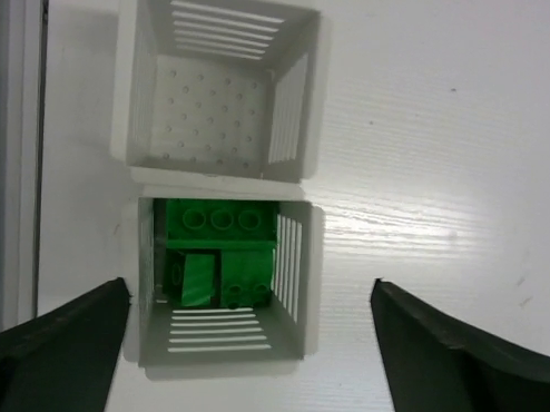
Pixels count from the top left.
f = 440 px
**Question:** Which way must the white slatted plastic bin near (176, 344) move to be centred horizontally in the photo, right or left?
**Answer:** right

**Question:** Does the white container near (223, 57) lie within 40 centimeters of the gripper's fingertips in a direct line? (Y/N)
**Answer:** Y

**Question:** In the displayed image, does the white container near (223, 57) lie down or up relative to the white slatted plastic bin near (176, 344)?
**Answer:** up

